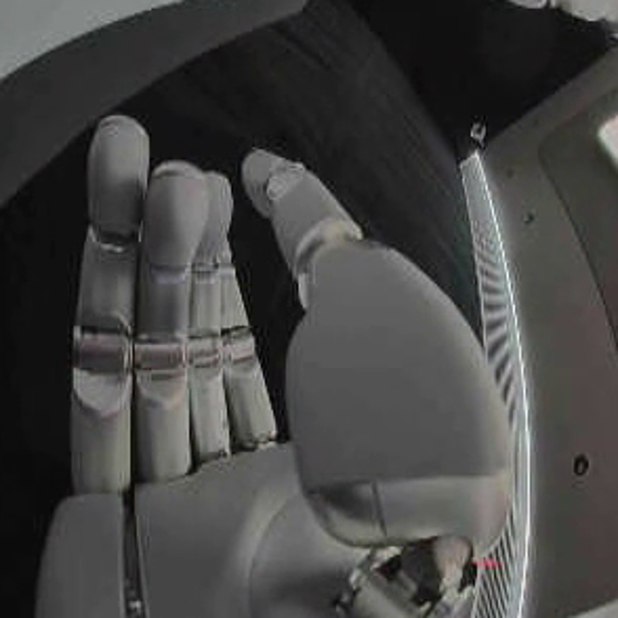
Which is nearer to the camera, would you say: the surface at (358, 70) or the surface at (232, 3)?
The surface at (232, 3)
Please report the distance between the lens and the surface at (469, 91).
About 212 cm
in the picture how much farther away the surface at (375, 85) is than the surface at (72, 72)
About 147 cm
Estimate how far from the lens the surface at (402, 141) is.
About 163 cm
